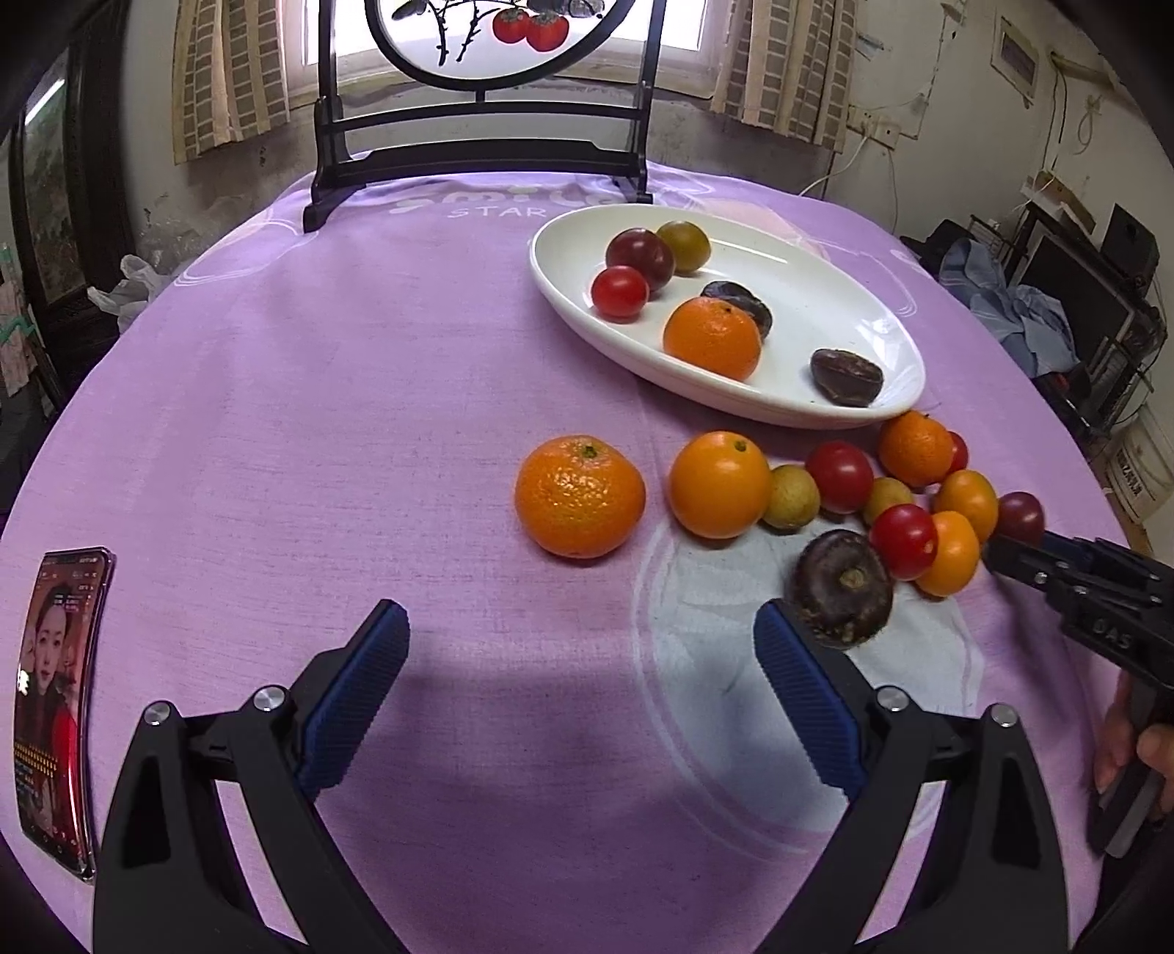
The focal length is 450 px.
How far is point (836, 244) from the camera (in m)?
0.404
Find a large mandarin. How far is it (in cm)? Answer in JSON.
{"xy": [580, 496], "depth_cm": 13.7}
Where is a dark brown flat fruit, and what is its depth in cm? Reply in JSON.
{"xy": [844, 588], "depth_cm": 13.2}
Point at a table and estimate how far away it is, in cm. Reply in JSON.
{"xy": [367, 382], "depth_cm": 19.9}
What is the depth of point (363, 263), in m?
0.276
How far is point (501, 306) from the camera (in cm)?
24.9
